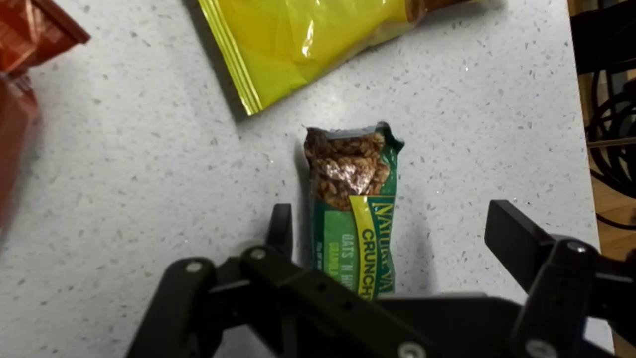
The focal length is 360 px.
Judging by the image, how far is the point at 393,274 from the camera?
0.189 meters

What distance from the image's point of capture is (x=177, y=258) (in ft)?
0.575

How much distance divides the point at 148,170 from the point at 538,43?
23.2 cm

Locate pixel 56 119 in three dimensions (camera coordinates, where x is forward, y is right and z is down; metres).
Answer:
(0.159, -0.115, -0.026)

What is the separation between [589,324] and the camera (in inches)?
9.50

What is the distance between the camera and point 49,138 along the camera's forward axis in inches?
6.26

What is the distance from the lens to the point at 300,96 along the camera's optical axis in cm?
18.7

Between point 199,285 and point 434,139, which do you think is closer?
point 199,285

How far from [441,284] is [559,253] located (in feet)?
0.349

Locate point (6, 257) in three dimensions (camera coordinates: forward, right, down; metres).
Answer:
(0.157, -0.135, 0.034)

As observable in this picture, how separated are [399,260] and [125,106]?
6.32 inches

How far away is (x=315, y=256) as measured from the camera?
179 millimetres

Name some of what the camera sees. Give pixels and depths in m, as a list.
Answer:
- package (353, 213): 0.174 m

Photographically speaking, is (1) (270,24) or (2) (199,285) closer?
(2) (199,285)

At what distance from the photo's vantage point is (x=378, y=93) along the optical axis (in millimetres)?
198

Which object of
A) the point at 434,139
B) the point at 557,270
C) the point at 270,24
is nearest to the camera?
the point at 557,270

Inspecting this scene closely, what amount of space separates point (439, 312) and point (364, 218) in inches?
3.31

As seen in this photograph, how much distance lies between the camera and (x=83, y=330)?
0.167 meters
